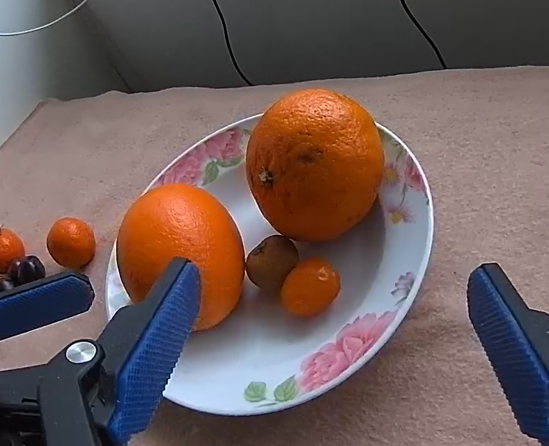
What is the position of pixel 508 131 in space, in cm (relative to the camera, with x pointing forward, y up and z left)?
(22.0, 5.1, -13.7)

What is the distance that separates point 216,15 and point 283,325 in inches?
15.57

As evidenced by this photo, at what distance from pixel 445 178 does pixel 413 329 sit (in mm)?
89

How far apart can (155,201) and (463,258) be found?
0.148m

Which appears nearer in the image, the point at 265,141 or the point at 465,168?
the point at 265,141

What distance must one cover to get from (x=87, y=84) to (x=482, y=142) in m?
0.590

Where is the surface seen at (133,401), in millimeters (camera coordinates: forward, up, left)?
(78, -37, 29)

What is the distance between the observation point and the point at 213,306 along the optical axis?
19.0 centimetres

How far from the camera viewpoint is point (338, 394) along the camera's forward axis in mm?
177

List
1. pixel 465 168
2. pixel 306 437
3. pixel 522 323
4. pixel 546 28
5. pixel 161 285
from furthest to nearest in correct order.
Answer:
pixel 546 28 > pixel 465 168 > pixel 306 437 > pixel 161 285 > pixel 522 323

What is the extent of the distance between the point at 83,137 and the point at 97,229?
0.150 meters

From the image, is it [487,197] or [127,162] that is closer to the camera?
[487,197]

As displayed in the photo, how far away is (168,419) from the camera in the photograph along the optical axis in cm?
19.7

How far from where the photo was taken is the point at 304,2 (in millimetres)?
401

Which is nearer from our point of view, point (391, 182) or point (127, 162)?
point (391, 182)

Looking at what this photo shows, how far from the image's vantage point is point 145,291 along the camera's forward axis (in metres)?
0.186

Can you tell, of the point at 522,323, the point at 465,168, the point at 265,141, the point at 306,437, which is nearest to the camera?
the point at 522,323

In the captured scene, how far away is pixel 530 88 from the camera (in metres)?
0.230

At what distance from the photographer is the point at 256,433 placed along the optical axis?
17.8 centimetres

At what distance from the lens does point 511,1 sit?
312 millimetres

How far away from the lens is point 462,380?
158 millimetres

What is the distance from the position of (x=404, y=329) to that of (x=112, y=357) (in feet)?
0.443

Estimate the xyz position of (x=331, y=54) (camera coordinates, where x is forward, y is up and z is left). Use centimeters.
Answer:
(44.3, 18.5, -6.1)
